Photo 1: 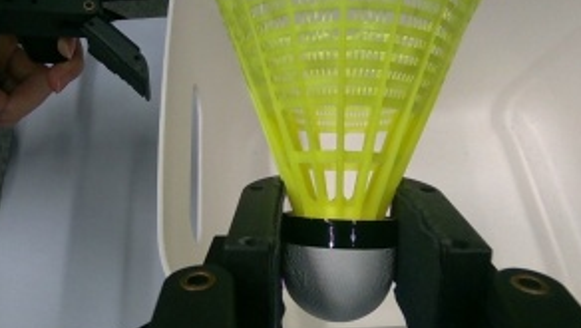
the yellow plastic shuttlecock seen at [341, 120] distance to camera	3.3 inches.
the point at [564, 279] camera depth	10.9 inches.
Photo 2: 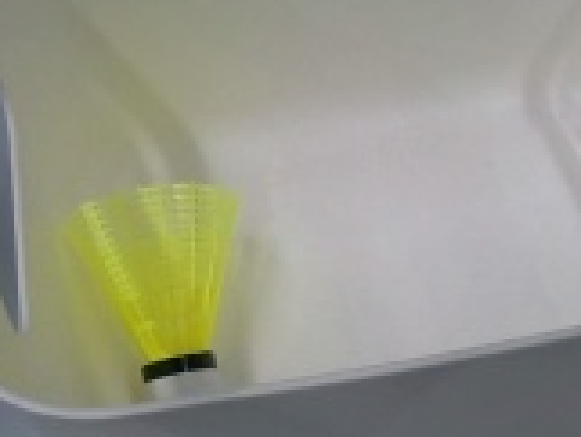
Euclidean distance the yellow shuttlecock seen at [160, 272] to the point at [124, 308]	0.7 inches.
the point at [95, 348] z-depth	9.8 inches.
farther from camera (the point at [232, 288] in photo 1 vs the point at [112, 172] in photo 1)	The point at [112, 172] in photo 1.
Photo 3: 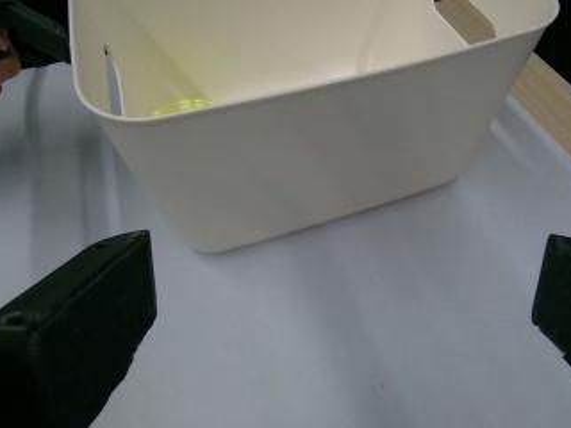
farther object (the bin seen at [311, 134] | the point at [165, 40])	The point at [165, 40].
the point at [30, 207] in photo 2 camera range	9.5 inches.
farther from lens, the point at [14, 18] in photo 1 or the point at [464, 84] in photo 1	The point at [464, 84] in photo 1.
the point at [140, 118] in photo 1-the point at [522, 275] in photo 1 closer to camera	The point at [522, 275] in photo 1.
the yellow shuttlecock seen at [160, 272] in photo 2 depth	10.5 inches.
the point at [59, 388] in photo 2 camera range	8.3 inches.
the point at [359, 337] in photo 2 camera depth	11.9 inches.
